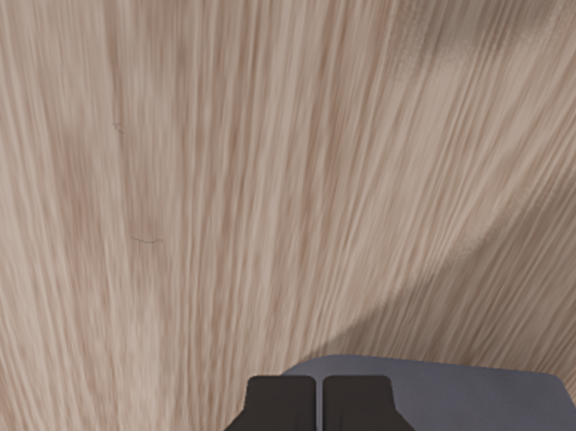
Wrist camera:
Input: From the camera, how far is the spot at pixel <127, 61>, in cm?
Output: about 11.0 centimetres
Input: Distance of the spot at pixel <166, 129> from camera < 6.5 centimetres? Write 1 for yes and 0 for no.
Output: 0
Input: Camera-to-spot at pixel <476, 154> range, in cm?
Output: about 13.7 centimetres
Input: Find which of the spot at pixel <97, 355> and the spot at pixel <114, 58> lies farther from the camera.
Output: the spot at pixel <97, 355>
Input: Which is nearer to us in this shot, the spot at pixel <509, 255> or the spot at pixel <267, 111>?
Output: the spot at pixel <267, 111>
Input: How far is the spot at pixel <114, 58> located from the spot at pixel <166, 129>, in cm?
Output: about 1.6 centimetres
Input: I'm wondering how far the spot at pixel <97, 355> is from the spot at pixel <476, 154>. (Unit: cm)
Output: about 10.1 centimetres
Input: how far apart the spot at pixel <509, 255> and the spot at pixel <127, 61>
(Unit: cm)
Output: about 10.4 centimetres
